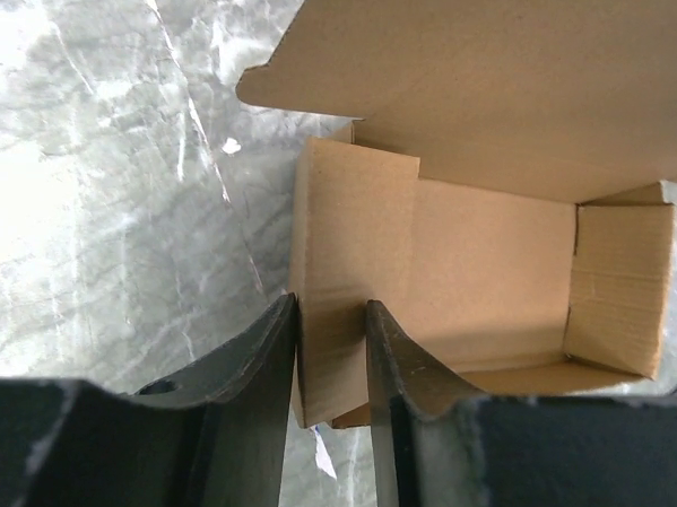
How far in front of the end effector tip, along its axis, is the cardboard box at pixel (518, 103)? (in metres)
Roughly 0.033 metres
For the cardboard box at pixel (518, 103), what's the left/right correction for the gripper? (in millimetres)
Right 53 millimetres
